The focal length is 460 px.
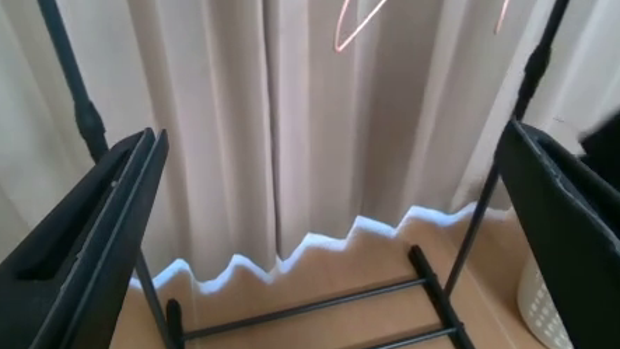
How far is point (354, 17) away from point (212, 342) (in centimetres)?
93.4

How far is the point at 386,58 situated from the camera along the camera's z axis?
107.2 centimetres

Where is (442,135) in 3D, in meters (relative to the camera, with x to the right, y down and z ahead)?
(0.376, -0.114, 1.315)

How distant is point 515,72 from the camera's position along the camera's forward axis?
3.819ft

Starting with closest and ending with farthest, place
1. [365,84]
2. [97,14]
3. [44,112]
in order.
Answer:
[97,14], [44,112], [365,84]

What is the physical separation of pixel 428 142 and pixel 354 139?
24.0 centimetres

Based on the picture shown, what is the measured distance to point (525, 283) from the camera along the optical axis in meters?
1.294

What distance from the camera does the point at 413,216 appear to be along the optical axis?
1.607 meters

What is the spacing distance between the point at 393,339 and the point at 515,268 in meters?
0.481

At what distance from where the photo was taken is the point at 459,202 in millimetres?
1512

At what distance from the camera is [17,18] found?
78.6 cm

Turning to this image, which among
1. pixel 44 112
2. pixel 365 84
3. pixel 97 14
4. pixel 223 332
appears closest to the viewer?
pixel 97 14

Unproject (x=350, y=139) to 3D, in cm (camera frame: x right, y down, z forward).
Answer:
(9.9, -9.0, 115.5)

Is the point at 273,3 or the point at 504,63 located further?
the point at 504,63

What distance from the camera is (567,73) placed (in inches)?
47.61

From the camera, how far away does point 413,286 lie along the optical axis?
1415 millimetres

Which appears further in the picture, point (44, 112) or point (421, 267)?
point (421, 267)

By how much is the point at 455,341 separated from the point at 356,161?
1.849ft

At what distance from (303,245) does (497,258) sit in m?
0.627

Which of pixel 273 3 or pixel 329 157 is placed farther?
pixel 329 157

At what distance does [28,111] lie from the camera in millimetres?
918

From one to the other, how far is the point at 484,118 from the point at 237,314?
88.9cm

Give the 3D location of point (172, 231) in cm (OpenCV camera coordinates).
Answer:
(-38.1, 15.7, 126.3)
